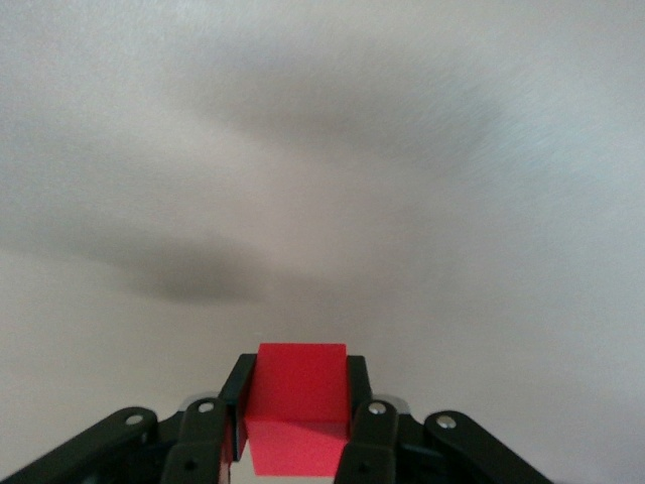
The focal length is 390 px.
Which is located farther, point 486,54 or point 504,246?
point 504,246

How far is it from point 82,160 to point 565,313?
0.903 feet

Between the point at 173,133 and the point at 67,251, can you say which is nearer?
the point at 173,133

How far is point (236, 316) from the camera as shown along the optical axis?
0.219 m

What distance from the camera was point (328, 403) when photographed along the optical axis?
0.128 meters

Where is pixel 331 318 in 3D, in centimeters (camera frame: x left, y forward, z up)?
(-0.3, 22.5, -4.1)

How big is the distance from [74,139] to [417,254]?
6.76 inches

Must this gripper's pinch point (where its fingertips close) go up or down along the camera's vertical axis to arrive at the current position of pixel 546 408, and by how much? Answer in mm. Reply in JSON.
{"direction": "down", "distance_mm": 55}

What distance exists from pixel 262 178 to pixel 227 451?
116 mm

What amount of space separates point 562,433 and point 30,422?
37.0cm

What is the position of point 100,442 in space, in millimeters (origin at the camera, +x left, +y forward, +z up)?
(58, 99, -50)

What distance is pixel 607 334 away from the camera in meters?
0.248

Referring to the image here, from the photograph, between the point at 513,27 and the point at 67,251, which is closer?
the point at 513,27

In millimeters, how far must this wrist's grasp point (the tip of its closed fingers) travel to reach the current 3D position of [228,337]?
77

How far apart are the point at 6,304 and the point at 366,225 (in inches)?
7.59

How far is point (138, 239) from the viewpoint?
0.193 meters

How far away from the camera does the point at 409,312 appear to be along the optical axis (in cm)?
22.7

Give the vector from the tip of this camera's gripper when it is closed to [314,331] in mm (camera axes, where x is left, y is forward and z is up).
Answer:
(-4, 65, 13)

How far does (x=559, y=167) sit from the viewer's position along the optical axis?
19.2 centimetres

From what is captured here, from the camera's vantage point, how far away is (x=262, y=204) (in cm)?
19.0

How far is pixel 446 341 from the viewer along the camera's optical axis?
240 millimetres

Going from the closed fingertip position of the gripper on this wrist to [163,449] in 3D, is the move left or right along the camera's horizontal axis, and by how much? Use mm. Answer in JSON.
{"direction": "left", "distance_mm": 34}

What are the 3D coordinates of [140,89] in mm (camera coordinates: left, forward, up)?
(77, 161, 65)

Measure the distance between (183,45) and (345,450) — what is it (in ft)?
0.509

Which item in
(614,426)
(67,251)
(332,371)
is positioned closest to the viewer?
(332,371)

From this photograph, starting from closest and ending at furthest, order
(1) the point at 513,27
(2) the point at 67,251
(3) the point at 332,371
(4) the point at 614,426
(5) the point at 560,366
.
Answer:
(3) the point at 332,371
(1) the point at 513,27
(2) the point at 67,251
(5) the point at 560,366
(4) the point at 614,426

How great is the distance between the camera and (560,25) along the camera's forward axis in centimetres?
16.1
